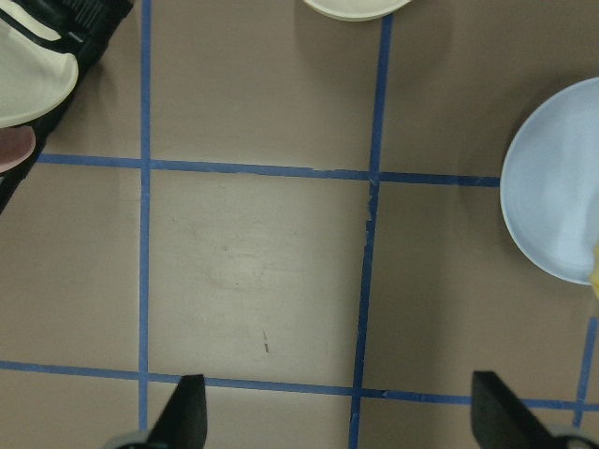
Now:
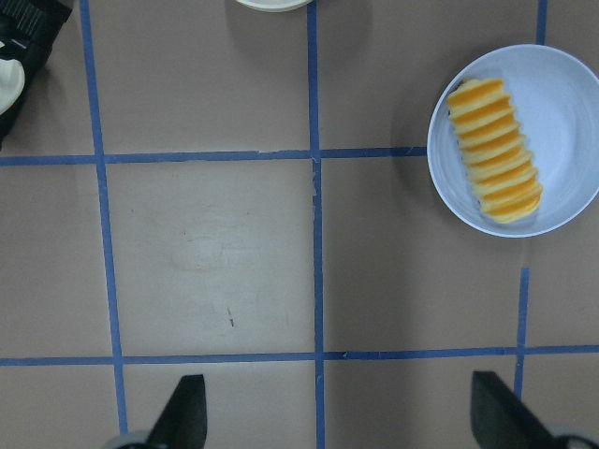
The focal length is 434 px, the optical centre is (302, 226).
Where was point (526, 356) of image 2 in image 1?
[585, 413]
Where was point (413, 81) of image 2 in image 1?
[487, 106]
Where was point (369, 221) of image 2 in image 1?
[425, 252]
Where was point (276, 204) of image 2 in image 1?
[327, 226]
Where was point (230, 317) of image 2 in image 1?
[265, 342]
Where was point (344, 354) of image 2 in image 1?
[384, 392]
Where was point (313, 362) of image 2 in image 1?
[349, 398]
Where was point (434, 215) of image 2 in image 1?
[498, 252]
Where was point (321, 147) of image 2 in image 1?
[381, 169]
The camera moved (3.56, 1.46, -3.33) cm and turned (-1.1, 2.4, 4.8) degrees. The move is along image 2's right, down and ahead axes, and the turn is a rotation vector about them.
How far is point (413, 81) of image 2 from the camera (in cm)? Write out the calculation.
Same point in image 1: (487, 106)
Lens distortion: small
Corrected for the turn = (487, 106) rotated by (1.1, -2.4, -4.8) degrees = (456, 85)
Disparity in x = 456 - 413 = 43 px
Pixels from centre = 456 - 302 = 154 px
Depth = (focal length * move right - pixels from centre * move ahead) / disparity = (434 * 3.56 - 154 * (-3.33)) / 43 = (1545.04 - (-512.82)) / 43 = 2057.86 / 43 = 47.9 cm
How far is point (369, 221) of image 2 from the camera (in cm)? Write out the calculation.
Same point in image 1: (425, 252)
Lens distortion: small
Corrected for the turn = (425, 252) rotated by (1.1, -2.4, -4.8) degrees = (407, 234)
Disparity in x = 407 - 369 = 38 px
Pixels from centre = 407 - 302 = 105 px
Depth = (focal length * move right - pixels from centre * move ahead) / disparity = (434 * 3.56 - 105 * (-3.33)) / 38 = (1545.04 - (-349.65)) / 38 = 1894.69 / 38 = 49.9 cm
